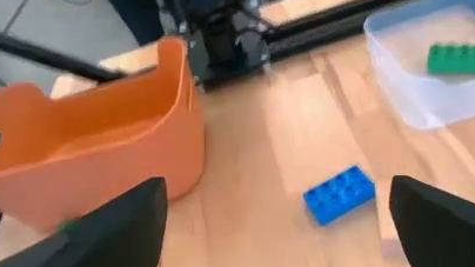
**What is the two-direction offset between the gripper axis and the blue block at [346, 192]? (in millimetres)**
Move the gripper 83 mm to the right and 131 mm down.

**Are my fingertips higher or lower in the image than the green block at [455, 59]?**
The fingertips are lower in the image.

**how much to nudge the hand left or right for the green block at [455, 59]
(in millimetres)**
Maybe 235 mm to the right.

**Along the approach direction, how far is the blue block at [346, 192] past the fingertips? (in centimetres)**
Estimated 22.1 cm.

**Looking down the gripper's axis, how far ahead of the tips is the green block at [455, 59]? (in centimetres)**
The green block at [455, 59]: 35.2 cm.

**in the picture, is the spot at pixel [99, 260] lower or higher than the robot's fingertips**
The spot at pixel [99, 260] is lower in the picture.

